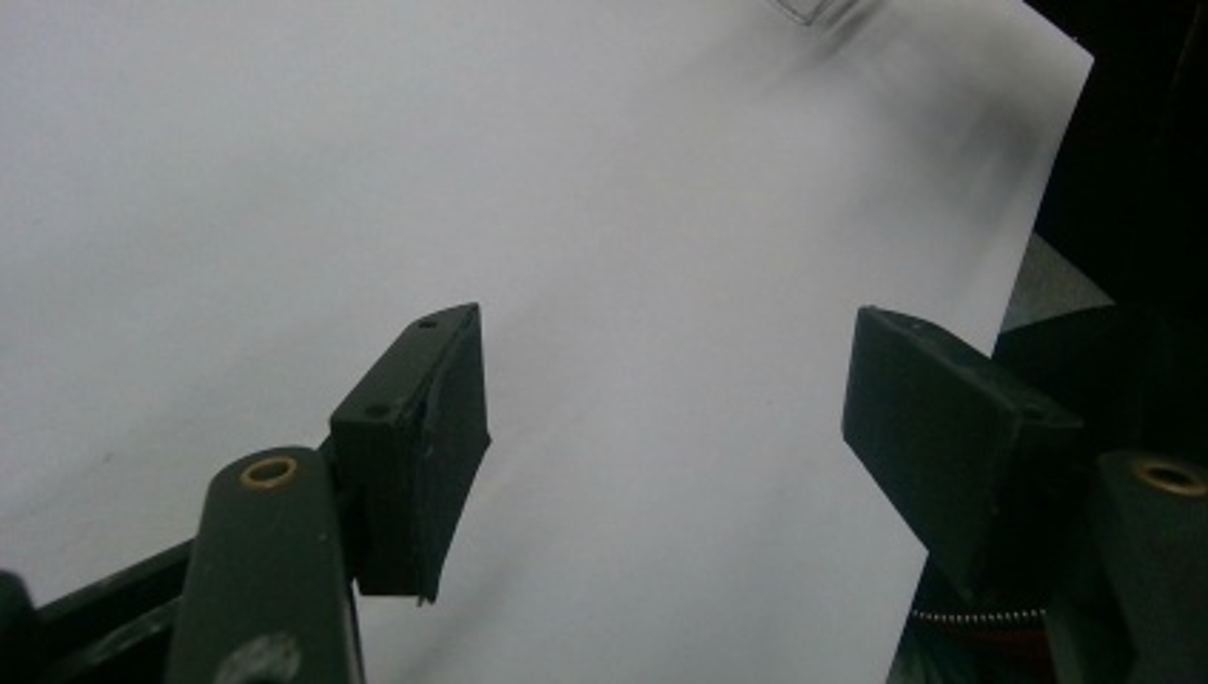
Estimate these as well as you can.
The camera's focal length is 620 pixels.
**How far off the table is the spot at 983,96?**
0.0 cm

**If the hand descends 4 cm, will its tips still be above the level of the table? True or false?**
true

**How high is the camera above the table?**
16.1 cm

